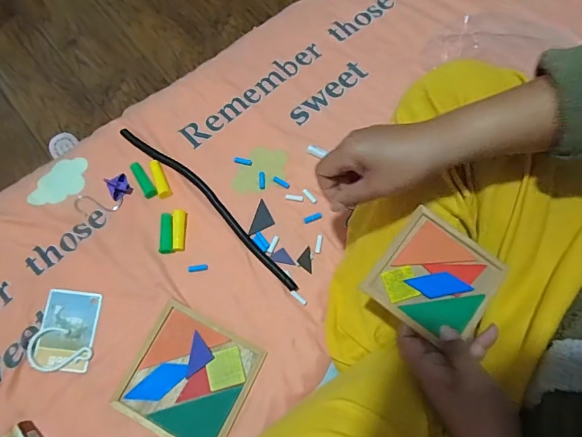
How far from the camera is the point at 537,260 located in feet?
1.395

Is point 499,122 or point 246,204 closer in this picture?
point 499,122

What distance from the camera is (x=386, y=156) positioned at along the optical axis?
0.379 metres

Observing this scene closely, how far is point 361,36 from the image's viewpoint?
0.692 meters

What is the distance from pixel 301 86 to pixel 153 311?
1.360 feet

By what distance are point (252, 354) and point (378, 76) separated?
1.569 feet

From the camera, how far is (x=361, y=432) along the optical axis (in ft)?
1.113

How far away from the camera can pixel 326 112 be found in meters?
0.645

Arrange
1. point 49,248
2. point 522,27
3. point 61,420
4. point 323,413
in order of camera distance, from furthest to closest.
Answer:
point 522,27
point 49,248
point 61,420
point 323,413

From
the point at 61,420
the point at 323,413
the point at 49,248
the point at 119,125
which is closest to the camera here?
the point at 323,413

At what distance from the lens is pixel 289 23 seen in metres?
0.695

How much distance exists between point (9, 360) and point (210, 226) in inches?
12.12

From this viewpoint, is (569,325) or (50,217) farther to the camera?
(50,217)

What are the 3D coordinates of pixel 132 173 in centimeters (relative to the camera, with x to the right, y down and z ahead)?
(-23.7, -6.7, 58.4)

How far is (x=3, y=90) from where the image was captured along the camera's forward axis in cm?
115.3

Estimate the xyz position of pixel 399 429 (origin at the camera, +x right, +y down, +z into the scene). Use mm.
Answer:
(91, 178, 349)

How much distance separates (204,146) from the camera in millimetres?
611

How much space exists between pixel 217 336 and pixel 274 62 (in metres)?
0.444

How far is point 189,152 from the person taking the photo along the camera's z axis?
60.1 centimetres

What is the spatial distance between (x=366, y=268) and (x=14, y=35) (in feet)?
4.389

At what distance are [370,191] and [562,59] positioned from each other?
0.186m

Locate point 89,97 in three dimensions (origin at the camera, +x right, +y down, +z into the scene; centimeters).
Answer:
(-57.5, -34.4, 110.7)

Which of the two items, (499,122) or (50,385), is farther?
(50,385)
